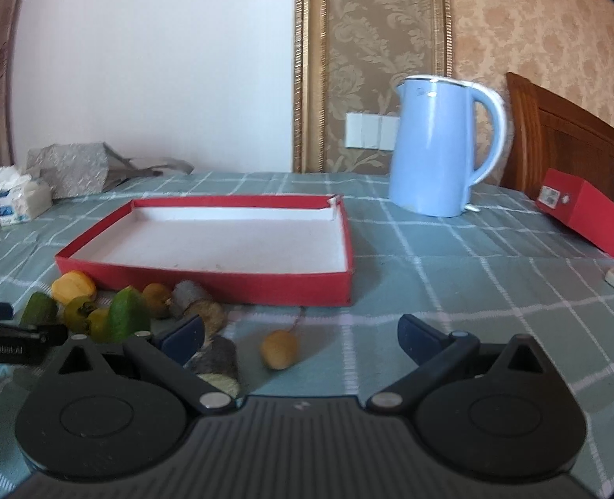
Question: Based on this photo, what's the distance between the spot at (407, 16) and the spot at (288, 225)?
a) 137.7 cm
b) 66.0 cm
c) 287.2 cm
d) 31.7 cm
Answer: b) 66.0 cm

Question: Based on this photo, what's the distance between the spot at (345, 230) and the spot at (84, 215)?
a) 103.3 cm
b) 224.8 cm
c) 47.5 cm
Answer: c) 47.5 cm

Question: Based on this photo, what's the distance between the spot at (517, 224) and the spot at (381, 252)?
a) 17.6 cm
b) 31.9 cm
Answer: b) 31.9 cm

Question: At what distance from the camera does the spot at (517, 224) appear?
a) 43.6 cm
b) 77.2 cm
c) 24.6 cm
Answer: a) 43.6 cm

